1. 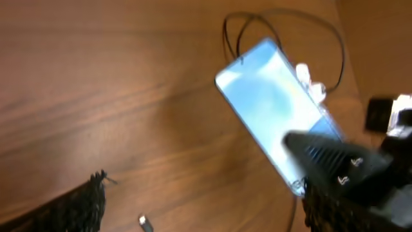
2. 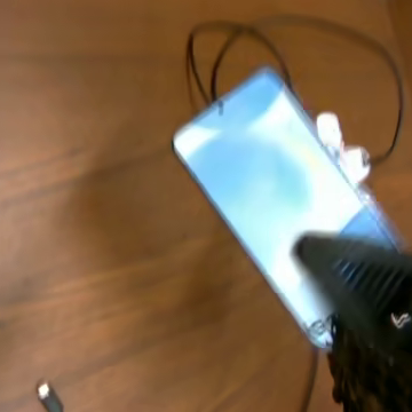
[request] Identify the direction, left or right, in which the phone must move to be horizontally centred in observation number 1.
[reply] left
